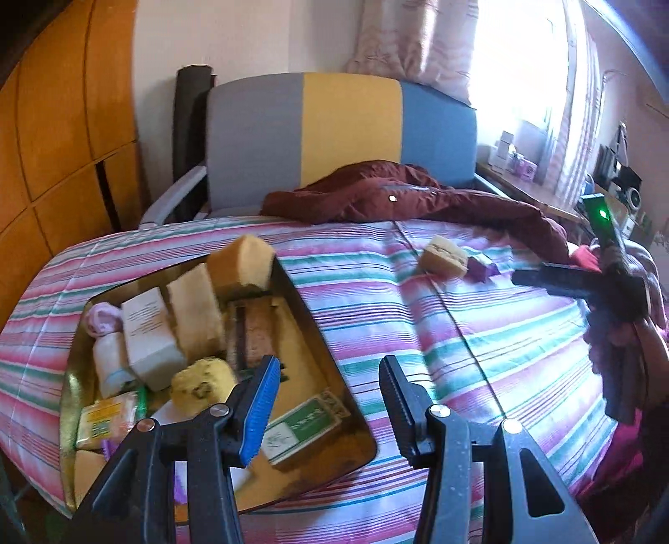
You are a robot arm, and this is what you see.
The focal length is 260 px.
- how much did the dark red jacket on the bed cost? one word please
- unknown
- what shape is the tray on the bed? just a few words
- rectangular with cut-off corners
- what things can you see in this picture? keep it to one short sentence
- a bed with striped bedding, a gold tray of soaps and small items, a dark red jacket, curtains and someone's hand holding a black gripper device.
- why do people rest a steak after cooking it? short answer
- so it keeps its juices
- Let me know the depth of the spot at <362, 257>. Roughly is fine.
- Roughly 15 inches.
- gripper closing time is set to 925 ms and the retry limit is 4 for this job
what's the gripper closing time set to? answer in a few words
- 925 ms
- The gold tray at <305, 363> closer than 5 inches to the lens?
- No.
